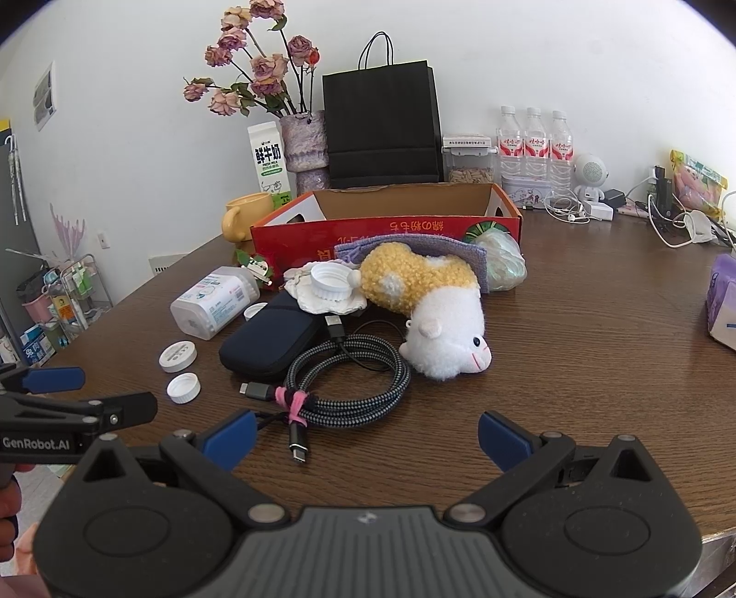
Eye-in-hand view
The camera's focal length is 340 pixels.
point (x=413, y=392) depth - 23.7cm
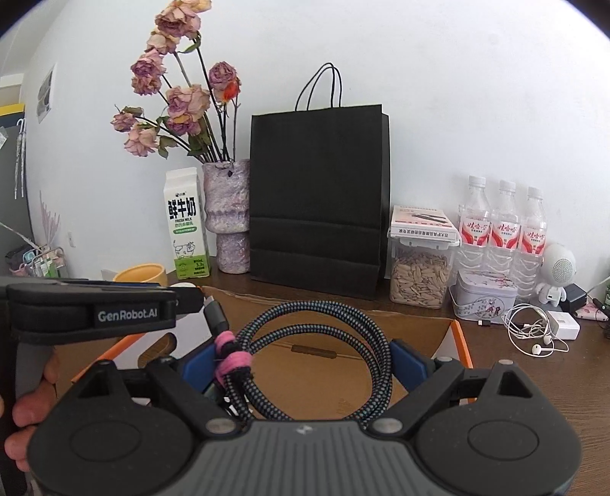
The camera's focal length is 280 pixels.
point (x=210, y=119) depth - 52.6cm
